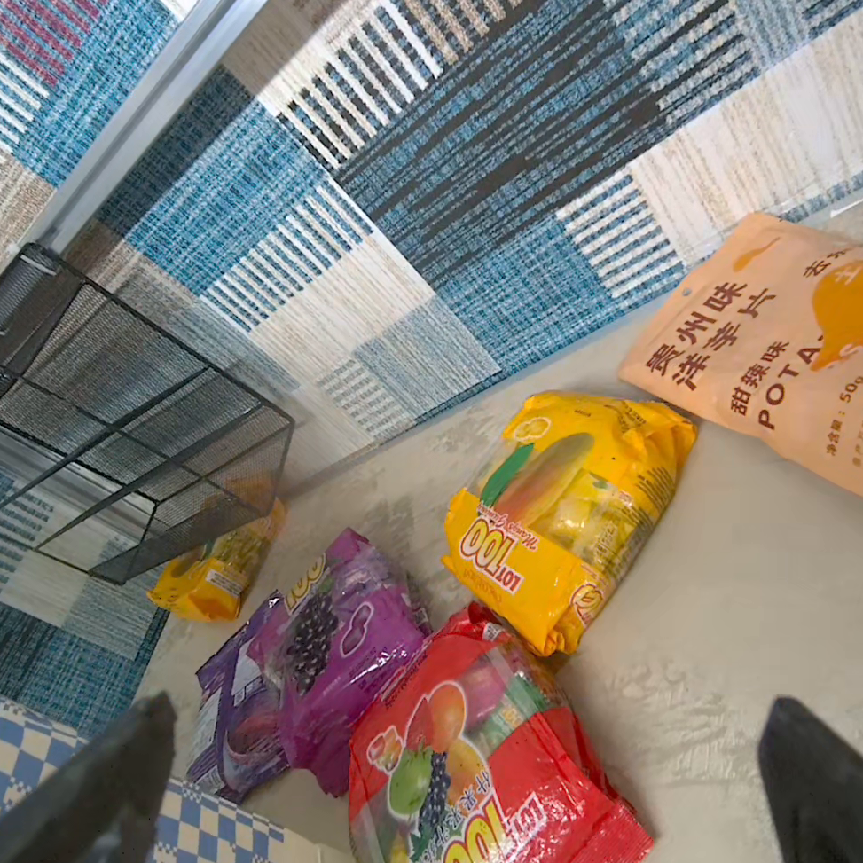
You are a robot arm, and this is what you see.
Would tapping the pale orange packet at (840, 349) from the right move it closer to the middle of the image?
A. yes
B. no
A.
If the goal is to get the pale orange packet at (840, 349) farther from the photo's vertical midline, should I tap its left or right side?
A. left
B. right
A.
